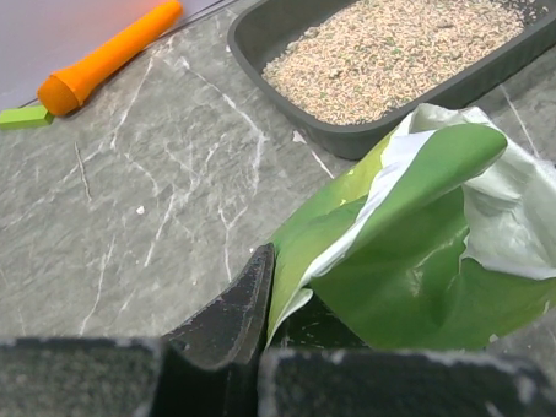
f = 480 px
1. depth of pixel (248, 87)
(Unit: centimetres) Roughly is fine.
about 57 centimetres
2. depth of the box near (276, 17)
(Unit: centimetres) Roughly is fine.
about 56 centimetres
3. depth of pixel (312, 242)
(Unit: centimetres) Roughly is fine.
about 13 centimetres
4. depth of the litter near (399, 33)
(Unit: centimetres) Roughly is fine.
about 53 centimetres
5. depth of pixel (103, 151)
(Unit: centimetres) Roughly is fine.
about 56 centimetres
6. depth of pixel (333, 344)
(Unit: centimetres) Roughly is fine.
about 8 centimetres
